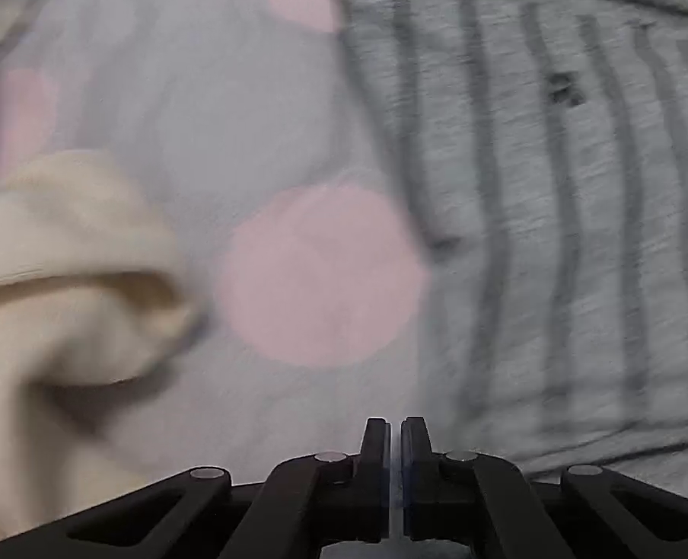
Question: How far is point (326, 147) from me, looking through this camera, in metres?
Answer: Around 0.23 m

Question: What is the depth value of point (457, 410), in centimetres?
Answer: Around 19 cm

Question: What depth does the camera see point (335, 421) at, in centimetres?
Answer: Around 19 cm

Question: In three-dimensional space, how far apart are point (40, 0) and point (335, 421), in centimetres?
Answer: Around 29 cm

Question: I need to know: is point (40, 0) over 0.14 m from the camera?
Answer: Yes

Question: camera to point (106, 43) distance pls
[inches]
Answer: Around 10 in

